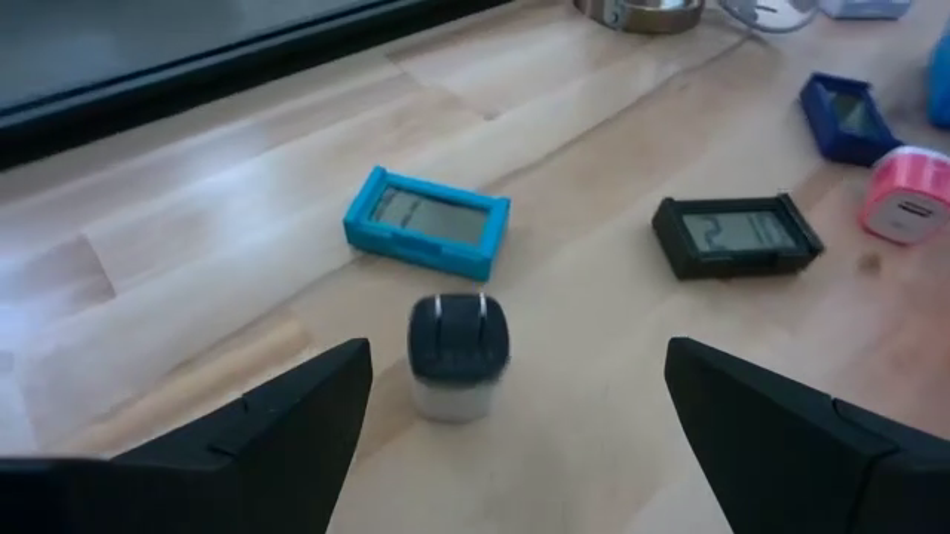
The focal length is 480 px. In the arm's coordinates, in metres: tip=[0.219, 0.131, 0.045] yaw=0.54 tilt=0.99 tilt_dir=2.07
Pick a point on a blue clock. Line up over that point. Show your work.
Blue clock: at (426, 223)
Where the gripper would land: (499, 440)
Gap right in the image ≈ -0.029 m
Gap up in the image ≈ 0.082 m
Image right, in the arm's axes = (cos(yaw), sin(yaw)) = (cos(0.54), sin(0.54)) = (0.858, 0.514)
Image up, in the arm's axes = (-sin(yaw), cos(yaw)) = (-0.514, 0.858)
Move = gap right × image right + gap up × image up = -0.029 × (0.858, 0.514) + 0.082 × (-0.514, 0.858) = (-0.067, 0.055) m
New position = tip + move = (0.219, 0.131) + (-0.067, 0.055) = (0.152, 0.186) m
Distance to move = √((-0.067)² + 0.055²) = 0.087 m
Lined up before moving (within 0.02 m)? 0.087 ≥ 0.02, so no
